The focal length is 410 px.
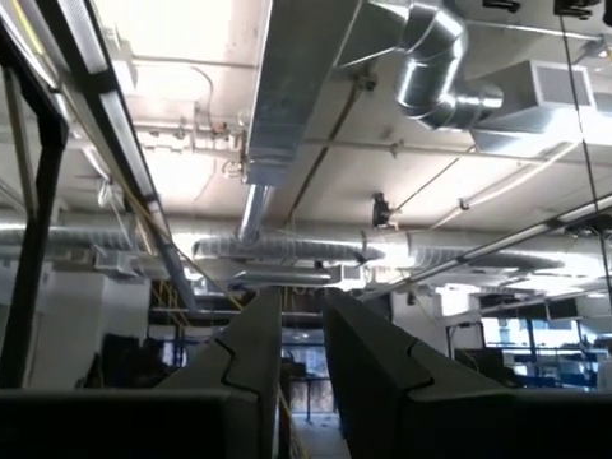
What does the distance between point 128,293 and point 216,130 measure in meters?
3.12

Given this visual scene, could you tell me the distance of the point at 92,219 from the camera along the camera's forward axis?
4.83 m

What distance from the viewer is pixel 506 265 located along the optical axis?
5.30m

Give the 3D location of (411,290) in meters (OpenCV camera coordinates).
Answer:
(1.467, 0.856, 5.958)

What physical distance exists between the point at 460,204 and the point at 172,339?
12.988ft

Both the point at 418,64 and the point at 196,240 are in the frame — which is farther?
the point at 196,240

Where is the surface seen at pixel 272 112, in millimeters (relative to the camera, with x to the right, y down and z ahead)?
(-209, -704, 2477)

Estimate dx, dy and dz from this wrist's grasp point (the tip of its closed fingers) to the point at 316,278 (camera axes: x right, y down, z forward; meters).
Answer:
(0.136, 0.666, 5.671)

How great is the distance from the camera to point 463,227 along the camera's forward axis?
5412mm

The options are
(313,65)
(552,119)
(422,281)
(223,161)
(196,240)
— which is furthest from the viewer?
(422,281)

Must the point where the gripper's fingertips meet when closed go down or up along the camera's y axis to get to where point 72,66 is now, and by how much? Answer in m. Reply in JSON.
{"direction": "up", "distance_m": 0.612}

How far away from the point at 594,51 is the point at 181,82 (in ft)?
8.60

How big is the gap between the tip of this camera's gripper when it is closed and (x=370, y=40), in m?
2.16

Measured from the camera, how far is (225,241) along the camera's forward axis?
5036 mm

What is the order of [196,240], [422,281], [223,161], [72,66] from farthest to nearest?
[422,281] → [196,240] → [223,161] → [72,66]

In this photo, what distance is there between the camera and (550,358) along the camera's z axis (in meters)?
5.58

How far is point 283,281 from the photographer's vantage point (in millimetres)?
5838

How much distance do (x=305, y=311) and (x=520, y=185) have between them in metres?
3.01

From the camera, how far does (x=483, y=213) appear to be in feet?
16.35

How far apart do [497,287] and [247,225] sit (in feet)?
12.09

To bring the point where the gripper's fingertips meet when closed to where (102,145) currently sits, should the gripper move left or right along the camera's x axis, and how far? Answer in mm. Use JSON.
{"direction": "left", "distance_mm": 991}

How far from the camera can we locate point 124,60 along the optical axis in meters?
2.55

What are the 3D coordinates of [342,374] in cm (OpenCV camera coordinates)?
(0.8, 3.1, 8.8)

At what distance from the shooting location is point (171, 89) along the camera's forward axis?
2924 millimetres

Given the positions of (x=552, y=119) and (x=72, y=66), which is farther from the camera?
(x=552, y=119)

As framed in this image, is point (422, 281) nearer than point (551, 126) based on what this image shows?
No

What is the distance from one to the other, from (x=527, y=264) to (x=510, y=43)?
3507mm
